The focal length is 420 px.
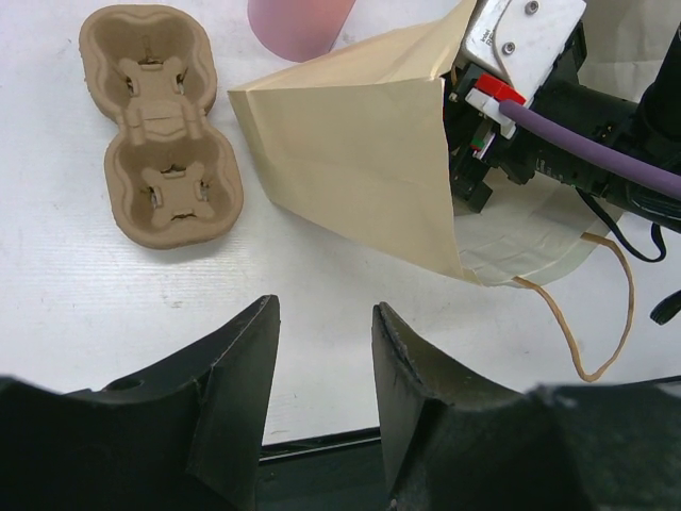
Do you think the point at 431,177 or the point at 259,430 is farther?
the point at 431,177

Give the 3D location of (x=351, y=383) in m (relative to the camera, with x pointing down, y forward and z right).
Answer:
(0.128, 0.433, 0.014)

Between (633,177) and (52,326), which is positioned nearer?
(633,177)

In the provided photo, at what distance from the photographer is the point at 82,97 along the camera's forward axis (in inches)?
15.30

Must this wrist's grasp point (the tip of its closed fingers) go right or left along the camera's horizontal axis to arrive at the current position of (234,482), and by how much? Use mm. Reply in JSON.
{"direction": "left", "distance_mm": 18}

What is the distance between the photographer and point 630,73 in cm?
26.7

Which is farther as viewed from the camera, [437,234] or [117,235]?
[117,235]

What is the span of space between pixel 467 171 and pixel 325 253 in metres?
0.203

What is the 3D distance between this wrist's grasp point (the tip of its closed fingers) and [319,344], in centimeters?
28.7

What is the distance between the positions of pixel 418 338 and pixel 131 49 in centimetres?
40.5

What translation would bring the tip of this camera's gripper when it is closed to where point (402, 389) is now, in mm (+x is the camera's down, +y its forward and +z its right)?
(7, -71, 17)

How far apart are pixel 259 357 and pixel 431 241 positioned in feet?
0.406

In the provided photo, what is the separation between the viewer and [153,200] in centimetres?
38.0

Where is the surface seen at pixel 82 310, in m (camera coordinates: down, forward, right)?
(0.044, 0.365, -0.225)

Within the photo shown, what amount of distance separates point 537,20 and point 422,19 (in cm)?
39.3

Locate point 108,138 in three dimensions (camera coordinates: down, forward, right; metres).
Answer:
(-0.114, 0.390, -0.217)

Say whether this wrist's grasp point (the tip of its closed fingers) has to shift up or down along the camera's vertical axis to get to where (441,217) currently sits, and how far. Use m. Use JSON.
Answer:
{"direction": "up", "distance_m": 0.037}

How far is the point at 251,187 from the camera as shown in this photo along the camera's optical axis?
42.8 centimetres

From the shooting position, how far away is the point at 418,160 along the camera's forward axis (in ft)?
0.632

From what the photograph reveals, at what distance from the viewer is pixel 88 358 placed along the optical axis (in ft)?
1.187

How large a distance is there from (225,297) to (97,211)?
0.139m

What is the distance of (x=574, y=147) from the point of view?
7.67 inches

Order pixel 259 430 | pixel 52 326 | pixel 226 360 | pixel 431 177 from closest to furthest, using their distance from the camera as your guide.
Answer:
pixel 226 360
pixel 259 430
pixel 431 177
pixel 52 326

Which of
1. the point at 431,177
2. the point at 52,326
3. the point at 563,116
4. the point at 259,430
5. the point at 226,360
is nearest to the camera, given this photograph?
the point at 226,360

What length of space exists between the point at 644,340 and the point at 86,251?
687 millimetres

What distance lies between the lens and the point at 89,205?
1.240 ft

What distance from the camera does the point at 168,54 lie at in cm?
39.3
